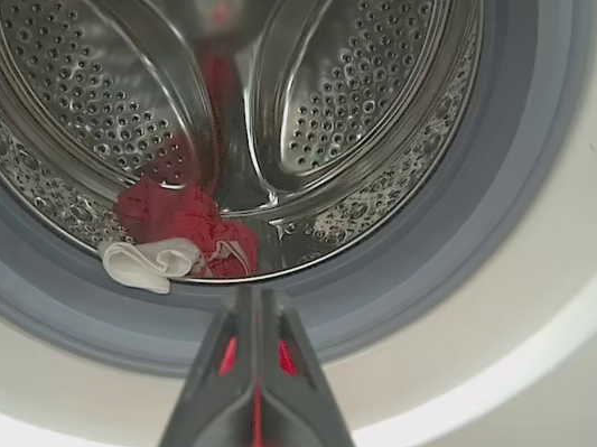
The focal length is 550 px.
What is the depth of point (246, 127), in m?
0.57
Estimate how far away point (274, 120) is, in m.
0.56
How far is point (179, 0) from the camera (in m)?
0.52
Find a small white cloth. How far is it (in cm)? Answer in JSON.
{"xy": [143, 264], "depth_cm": 32.4}
